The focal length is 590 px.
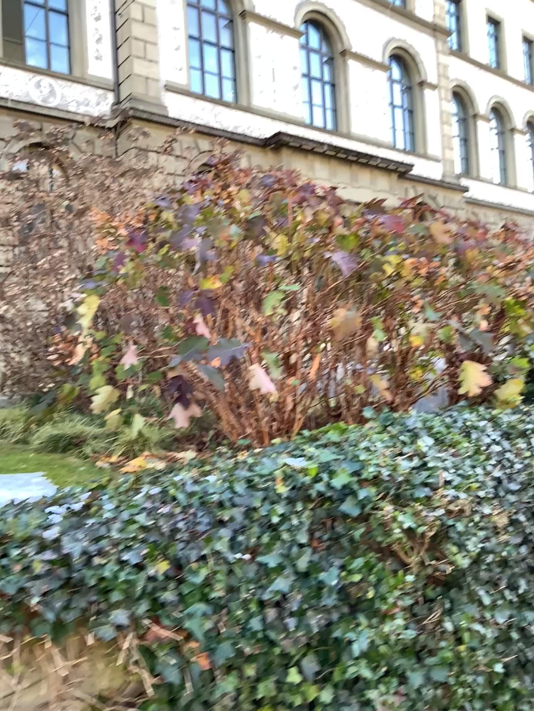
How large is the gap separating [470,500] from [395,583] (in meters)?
0.59

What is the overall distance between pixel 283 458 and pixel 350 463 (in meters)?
0.26

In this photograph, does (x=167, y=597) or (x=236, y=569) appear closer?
(x=167, y=597)

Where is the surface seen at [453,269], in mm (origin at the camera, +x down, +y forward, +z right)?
(-488, 3682, 1168)

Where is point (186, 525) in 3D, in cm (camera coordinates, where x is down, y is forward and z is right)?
(58, 193, -26)

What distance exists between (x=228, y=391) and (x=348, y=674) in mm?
1605

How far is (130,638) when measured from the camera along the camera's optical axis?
171 cm

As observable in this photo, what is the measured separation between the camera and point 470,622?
221 centimetres

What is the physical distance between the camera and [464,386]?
11.8 feet

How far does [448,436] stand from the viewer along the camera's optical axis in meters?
2.70

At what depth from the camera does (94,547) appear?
5.56ft

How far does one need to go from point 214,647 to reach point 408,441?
3.86ft

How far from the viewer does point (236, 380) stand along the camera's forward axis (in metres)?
3.25

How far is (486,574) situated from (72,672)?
5.29 ft

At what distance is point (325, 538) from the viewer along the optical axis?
6.84 ft

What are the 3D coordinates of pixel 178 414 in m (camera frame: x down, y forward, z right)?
(0.31, 2.81, -0.42)

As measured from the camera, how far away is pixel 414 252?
3732 mm

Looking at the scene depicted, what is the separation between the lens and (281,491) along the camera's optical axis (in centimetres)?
213

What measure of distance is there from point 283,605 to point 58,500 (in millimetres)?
809
